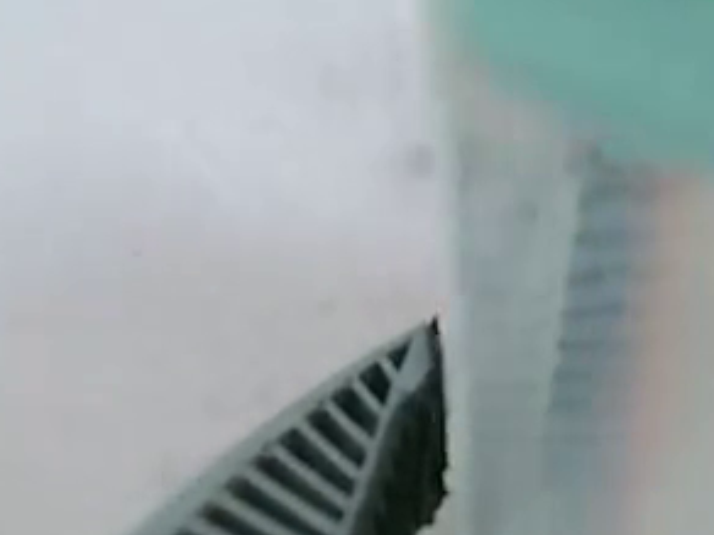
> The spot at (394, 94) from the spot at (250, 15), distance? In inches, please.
2.2 inches
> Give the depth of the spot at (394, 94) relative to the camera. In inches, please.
12.3 inches
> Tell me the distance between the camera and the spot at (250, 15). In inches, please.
13.3 inches
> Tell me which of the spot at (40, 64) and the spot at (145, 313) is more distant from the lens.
the spot at (40, 64)
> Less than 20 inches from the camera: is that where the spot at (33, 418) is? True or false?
true
